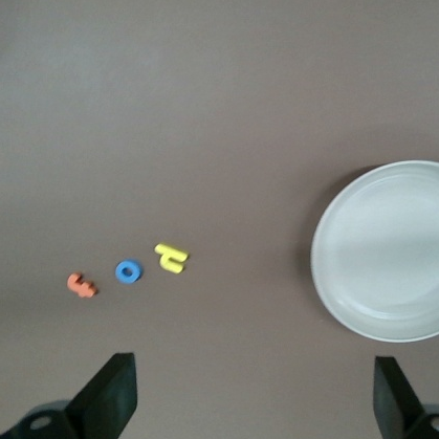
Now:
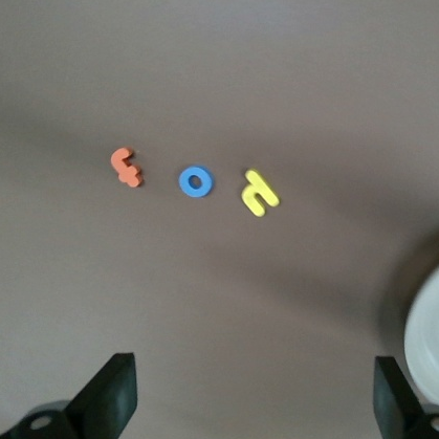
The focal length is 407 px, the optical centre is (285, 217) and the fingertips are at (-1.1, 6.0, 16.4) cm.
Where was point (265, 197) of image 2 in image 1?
[176, 257]
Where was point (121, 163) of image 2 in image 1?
[75, 285]
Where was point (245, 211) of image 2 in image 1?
[169, 273]
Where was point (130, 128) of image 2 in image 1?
[70, 259]
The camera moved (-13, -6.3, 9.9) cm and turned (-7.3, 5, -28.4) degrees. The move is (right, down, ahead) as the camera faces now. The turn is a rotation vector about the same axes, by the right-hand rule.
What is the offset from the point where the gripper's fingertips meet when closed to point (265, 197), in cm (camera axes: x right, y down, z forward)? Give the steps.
Same point in image 1: (176, 257)
Lens distortion: small
Without the rotation = (176, 257) rotated by (7.3, -5, 28.4) degrees = (144, 140)
Shift in x = 144 - 265 = -121 px
Pixels from centre = 144 - 285 = -141 px
Depth = (focal length * move right - pixels from centre * move ahead) / shift = (407 * (-13) - (-141) * 9.9) / (-121) = (-5291 - (-1395.9)) / (-121) = -3895.1 / (-121) = 32.2 cm
Right of the camera = (x - centre x) * depth / focal length = (265 - 285) * 32.2 / 407 = -1.6 cm
Down from the camera = (y - centre y) * depth / focal length = (197 - 217) * 32.2 / 407 = -1.6 cm
From the fingertips = (right, down, depth) - fingertips = (-1.6, -1.6, 32.2) - (-1.1, 6.0, 16.4) = (-0.5, -7.6, 15.8) cm
If I closed now, would that point be between the fingertips? no
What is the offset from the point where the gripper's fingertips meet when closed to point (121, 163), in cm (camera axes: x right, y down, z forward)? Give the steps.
Same point in image 1: (75, 285)
Lens distortion: small
Without the rotation = (75, 285) rotated by (7.3, -5, 28.4) degrees = (34, 114)
Shift in x = 34 - 121 = -87 px
Pixels from centre = 34 - 285 = -251 px
Depth = (focal length * move right - pixels from centre * move ahead) / shift = (407 * (-13) - (-251) * 9.9) / (-87) = (-5291 - (-2484.9)) / (-87) = -2806.1 / (-87) = 32.3 cm
Right of the camera = (x - centre x) * depth / focal length = (121 - 285) * 32.3 / 407 = -13.0 cm
Down from the camera = (y - centre y) * depth / focal length = (163 - 217) * 32.3 / 407 = -4.3 cm
From the fingertips = (right, down, depth) - fingertips = (-13.0, -4.3, 32.3) - (-1.1, 6.0, 16.4) = (-11.9, -10.3, 15.9) cm
If I closed now, would that point be between the fingertips? no
